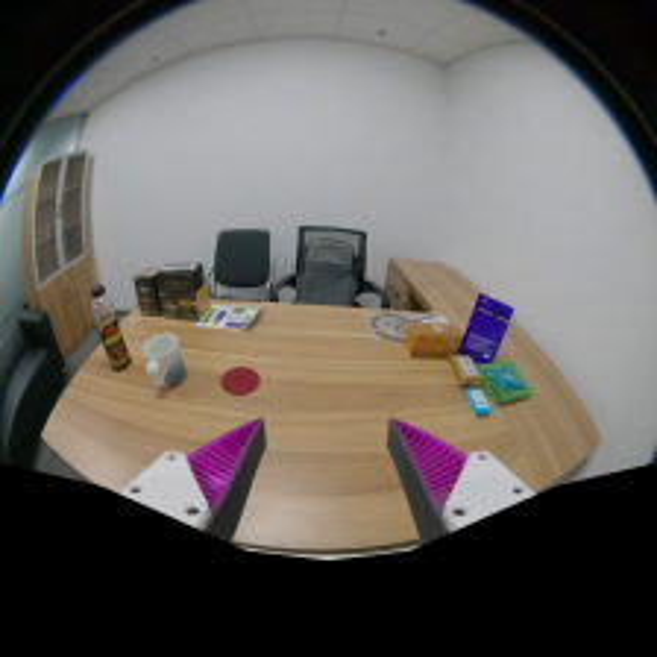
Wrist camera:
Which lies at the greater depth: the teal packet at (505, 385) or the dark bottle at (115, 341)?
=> the teal packet
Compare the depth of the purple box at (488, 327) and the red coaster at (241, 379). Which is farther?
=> the purple box
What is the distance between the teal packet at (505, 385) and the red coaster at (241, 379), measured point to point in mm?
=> 666 millimetres
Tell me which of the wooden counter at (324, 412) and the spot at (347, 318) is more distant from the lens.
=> the spot at (347, 318)
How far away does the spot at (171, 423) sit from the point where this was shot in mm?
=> 407 millimetres
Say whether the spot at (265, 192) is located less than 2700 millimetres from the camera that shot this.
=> yep
